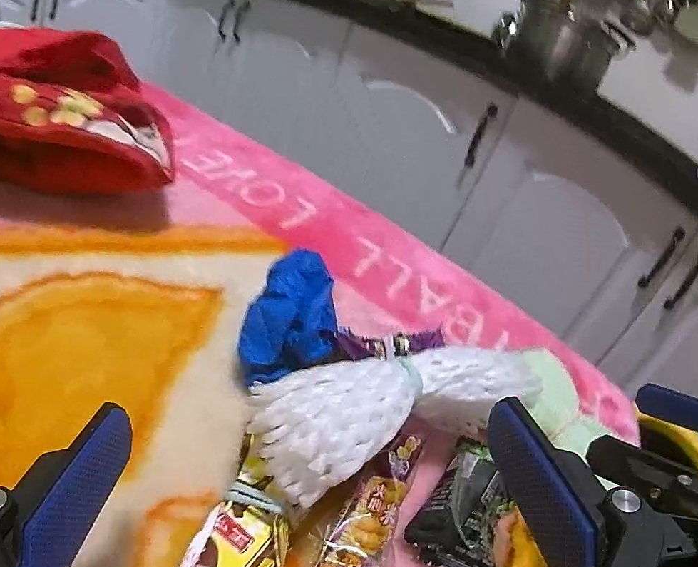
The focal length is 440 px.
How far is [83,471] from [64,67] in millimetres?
283

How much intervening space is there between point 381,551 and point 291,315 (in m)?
0.114

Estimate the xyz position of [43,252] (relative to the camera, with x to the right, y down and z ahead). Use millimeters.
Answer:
(-182, -19, 217)

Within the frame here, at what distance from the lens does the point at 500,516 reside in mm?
194

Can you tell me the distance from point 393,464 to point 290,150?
988 mm

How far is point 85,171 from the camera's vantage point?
24.0cm

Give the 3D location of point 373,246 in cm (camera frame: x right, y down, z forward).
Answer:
(2.0, -3.0, 35.6)

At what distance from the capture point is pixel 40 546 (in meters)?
0.055

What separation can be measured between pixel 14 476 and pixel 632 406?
0.438 metres

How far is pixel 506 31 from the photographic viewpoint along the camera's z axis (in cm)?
98.5

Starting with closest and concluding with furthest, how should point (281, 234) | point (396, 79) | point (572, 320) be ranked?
point (281, 234) < point (572, 320) < point (396, 79)

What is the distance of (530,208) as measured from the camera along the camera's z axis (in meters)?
0.741

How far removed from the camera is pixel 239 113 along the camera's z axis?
1.128 meters

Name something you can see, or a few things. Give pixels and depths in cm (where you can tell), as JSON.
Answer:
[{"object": "dark packet", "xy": [455, 513], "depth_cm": 16.5}, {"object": "red garment", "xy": [19, 121], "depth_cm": 19.2}, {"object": "orange snack packet", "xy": [368, 513], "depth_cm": 16.4}, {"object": "white foam net", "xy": [341, 414]}]

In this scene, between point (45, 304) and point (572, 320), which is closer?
point (45, 304)

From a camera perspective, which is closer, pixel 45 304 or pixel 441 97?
pixel 45 304

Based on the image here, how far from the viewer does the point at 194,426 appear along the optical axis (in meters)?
0.179

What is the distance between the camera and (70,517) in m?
0.069
